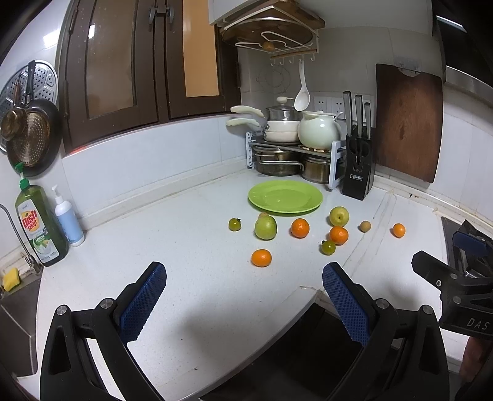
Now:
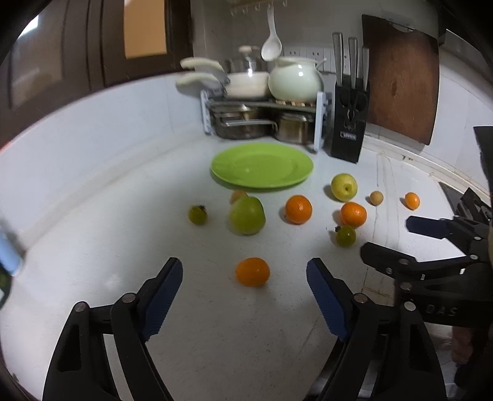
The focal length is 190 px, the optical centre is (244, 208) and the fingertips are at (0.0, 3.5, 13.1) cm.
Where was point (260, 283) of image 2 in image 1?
[264, 264]
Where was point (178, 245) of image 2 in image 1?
[219, 240]
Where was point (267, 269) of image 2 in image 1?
[270, 257]
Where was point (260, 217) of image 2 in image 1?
[273, 229]
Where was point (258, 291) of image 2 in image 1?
[263, 270]
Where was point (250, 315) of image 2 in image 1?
[255, 281]
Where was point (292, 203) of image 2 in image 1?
[295, 223]
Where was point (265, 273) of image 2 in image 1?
[268, 258]
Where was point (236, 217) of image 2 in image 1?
[258, 227]
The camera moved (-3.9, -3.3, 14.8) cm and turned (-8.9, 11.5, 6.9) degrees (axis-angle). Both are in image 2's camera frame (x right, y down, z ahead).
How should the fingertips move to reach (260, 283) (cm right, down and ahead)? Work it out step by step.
In image 1: (264, 264)
Lens distortion: small
Without the rotation = (264, 264) rotated by (8.9, -11.5, -6.9) degrees = (230, 232)
Disparity in y = 232 - 283 = -51 px
Pixels from centre = 232 - 208 = 24 px
Depth = (focal length * move down - pixels from centre * move ahead) / disparity = (190 * (-3.3) - 24 * 14.8) / (-51) = (-627 - 355.2) / (-51) = -982.2 / (-51) = 19.3 cm
Right of the camera ~ 1.7 cm
Down from the camera ~ 8.0 cm
Offset = (right, down, depth) - fingertips = (1.7, 8.0, 19.3) - (0.0, 3.5, 13.1) = (1.7, 4.5, 6.2) cm
Would closing now pinch that exact spot? no
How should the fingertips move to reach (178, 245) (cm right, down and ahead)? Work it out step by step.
In image 1: (219, 240)
Lens distortion: small
Without the rotation = (219, 240) rotated by (8.9, -11.5, -6.9) degrees = (182, 216)
Disparity in y = 216 - 245 = -29 px
Pixels from centre = 216 - 208 = 8 px
Depth = (focal length * move down - pixels from centre * move ahead) / disparity = (190 * (-3.3) - 8 * 14.8) / (-29) = (-627 - 118.4) / (-29) = -745.4 / (-29) = 25.7 cm
Right of the camera ~ -9.4 cm
Down from the camera ~ 5.2 cm
Offset = (right, down, depth) - fingertips = (-9.4, 5.2, 25.7) - (0.0, 3.5, 13.1) = (-9.4, 1.7, 12.6) cm
Would closing now pinch that exact spot? no
